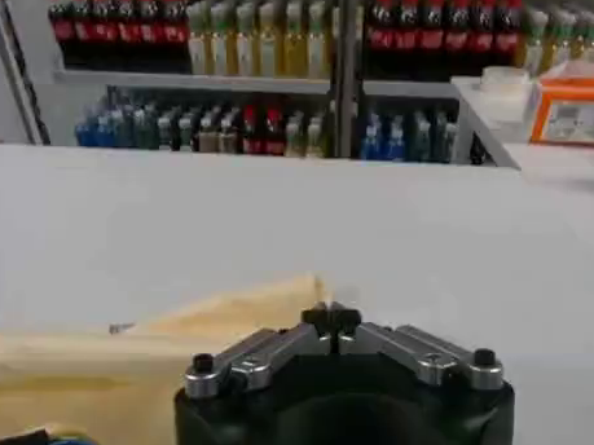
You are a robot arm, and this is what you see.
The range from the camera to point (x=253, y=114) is 55.2 in.
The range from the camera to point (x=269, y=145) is 55.7 in.
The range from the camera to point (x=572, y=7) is 49.5 in.
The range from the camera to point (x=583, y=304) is 14.0 in.
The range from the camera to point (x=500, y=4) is 45.8 in.
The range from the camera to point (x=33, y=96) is 53.4 in.
